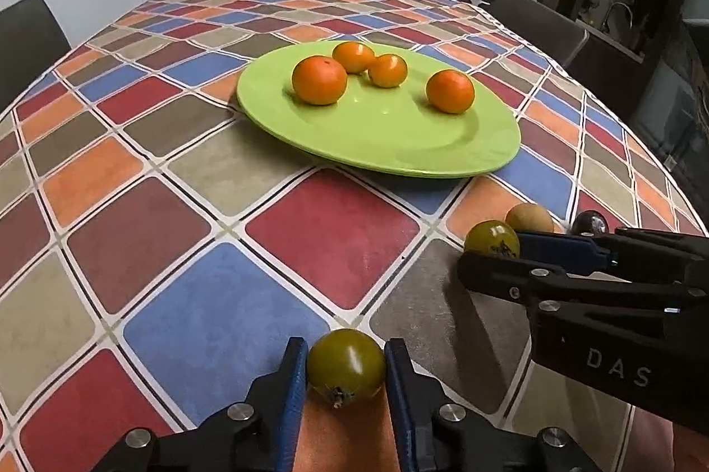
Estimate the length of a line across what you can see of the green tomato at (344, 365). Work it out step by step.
Physical size ≈ 2.4 cm
Endpoints: (334, 330), (355, 401)
Size in pixels = √((355 - 334)² + (401 - 330)²) = 74 px
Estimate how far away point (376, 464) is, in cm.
10.8
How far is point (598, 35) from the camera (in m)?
1.379
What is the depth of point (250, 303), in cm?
14.0
